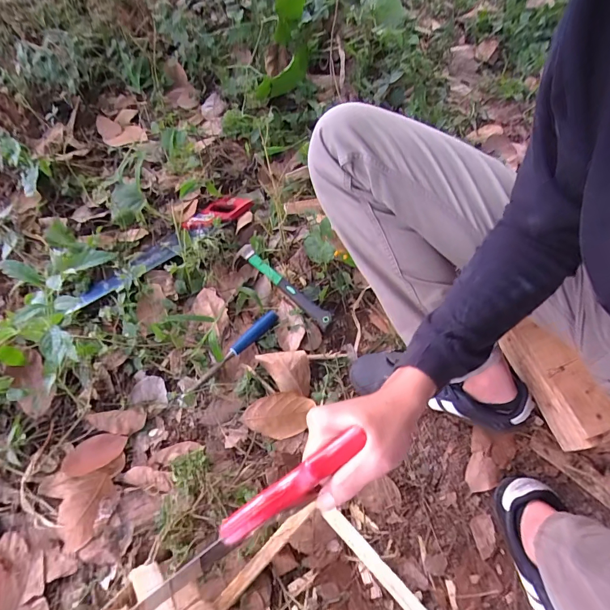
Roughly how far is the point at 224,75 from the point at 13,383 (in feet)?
2.869

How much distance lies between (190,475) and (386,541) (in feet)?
0.999

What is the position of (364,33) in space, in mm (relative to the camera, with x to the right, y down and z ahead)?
(145, -657, 927)

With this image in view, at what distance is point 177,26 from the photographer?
1028mm

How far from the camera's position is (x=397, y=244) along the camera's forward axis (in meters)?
0.499

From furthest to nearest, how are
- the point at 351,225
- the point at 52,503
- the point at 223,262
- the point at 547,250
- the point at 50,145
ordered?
the point at 50,145 > the point at 223,262 > the point at 52,503 > the point at 351,225 > the point at 547,250

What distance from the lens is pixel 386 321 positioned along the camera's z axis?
2.400 ft

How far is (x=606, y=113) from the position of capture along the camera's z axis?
0.856 feet

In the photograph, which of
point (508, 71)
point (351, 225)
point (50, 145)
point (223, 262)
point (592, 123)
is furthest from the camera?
point (508, 71)

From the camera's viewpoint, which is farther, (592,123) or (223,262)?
(223,262)

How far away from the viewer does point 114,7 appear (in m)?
1.104

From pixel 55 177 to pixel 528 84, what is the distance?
1.191 meters

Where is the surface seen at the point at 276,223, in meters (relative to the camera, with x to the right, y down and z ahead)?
(-0.061, -0.172, 0.813)

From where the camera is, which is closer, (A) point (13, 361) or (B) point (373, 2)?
(A) point (13, 361)

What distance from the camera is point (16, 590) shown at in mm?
534

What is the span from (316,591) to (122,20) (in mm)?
1408

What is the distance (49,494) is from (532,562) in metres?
0.692

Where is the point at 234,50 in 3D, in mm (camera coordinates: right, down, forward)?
(-185, -669, 1007)

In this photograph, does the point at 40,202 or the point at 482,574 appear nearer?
the point at 482,574

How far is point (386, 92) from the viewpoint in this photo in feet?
2.985

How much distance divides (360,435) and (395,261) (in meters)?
0.272

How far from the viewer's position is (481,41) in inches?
41.50

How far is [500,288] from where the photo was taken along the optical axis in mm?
368
